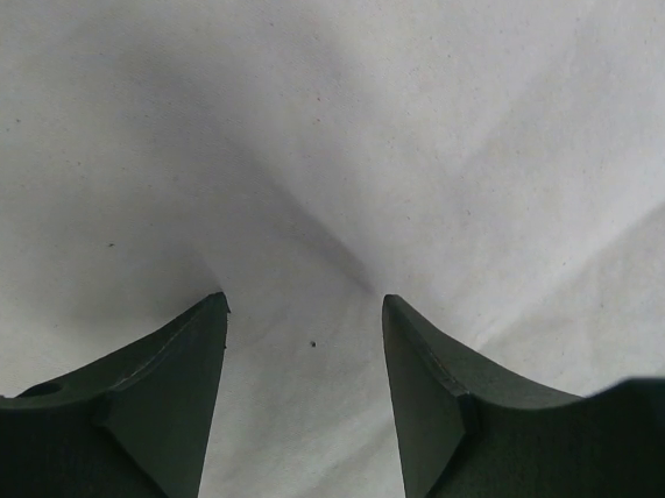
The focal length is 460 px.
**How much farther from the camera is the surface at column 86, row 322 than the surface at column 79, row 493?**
approx. 7.5 cm

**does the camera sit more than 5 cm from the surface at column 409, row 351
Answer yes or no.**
yes

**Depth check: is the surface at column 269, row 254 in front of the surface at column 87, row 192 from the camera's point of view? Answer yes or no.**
no

